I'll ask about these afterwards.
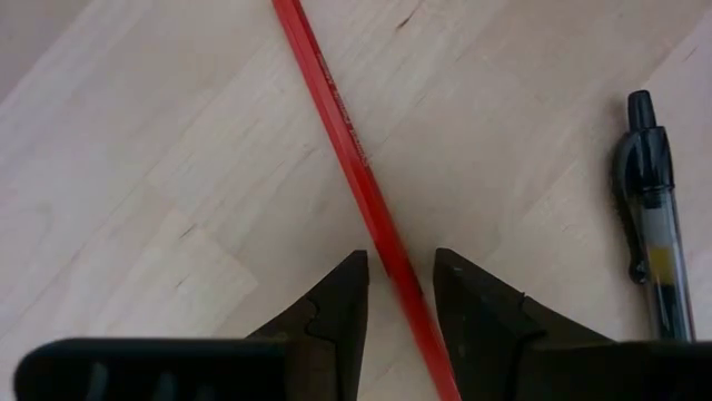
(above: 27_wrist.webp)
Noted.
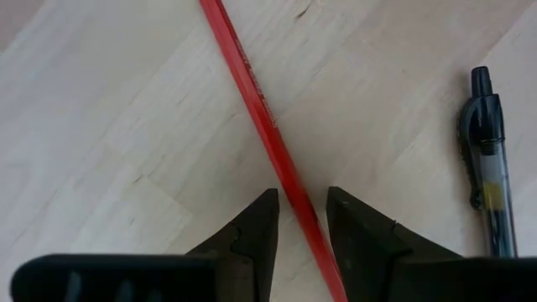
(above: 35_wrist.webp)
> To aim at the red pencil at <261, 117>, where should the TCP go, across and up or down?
1.4 cm to the left and 3.5 cm up.
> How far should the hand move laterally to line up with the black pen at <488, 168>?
6.8 cm to the right.
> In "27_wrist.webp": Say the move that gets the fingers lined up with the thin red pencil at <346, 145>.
1.4 cm to the left and 3.7 cm up.
